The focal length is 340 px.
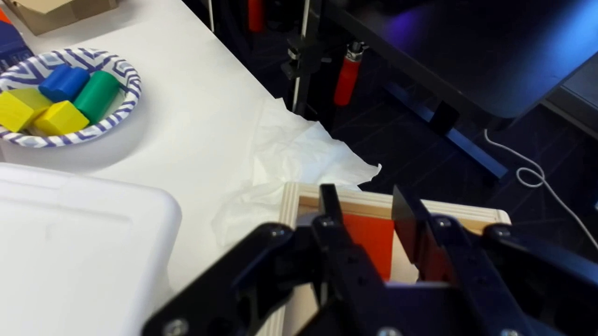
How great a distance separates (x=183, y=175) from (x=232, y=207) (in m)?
0.090

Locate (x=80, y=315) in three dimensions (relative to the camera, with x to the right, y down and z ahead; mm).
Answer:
(-111, 74, 173)

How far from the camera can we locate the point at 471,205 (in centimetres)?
130.8

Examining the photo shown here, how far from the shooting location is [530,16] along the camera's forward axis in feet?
1.143

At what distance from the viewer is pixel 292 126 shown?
41.2 centimetres

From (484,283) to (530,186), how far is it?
1.572m

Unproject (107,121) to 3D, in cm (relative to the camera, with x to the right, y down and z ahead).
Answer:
(-19.8, -4.9, 34.9)

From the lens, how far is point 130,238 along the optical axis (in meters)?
0.197

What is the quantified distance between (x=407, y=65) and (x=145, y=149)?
0.287 metres

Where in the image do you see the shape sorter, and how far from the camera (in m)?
(477, 221), 0.205 m

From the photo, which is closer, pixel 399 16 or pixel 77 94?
pixel 399 16

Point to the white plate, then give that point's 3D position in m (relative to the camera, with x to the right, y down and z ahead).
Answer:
[108,122], at (-0.196, -0.047, 0.349)

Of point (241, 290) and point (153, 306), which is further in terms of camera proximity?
point (153, 306)

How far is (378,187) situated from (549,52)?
3.322 ft

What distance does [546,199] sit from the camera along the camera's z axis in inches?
53.59

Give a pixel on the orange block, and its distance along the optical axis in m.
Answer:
(371, 239), 0.164 m

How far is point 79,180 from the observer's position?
0.700 ft

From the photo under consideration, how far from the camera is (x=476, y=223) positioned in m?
0.206

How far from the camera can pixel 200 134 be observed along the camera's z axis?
1.323 ft

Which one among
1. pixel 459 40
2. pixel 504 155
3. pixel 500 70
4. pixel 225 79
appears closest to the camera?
pixel 500 70
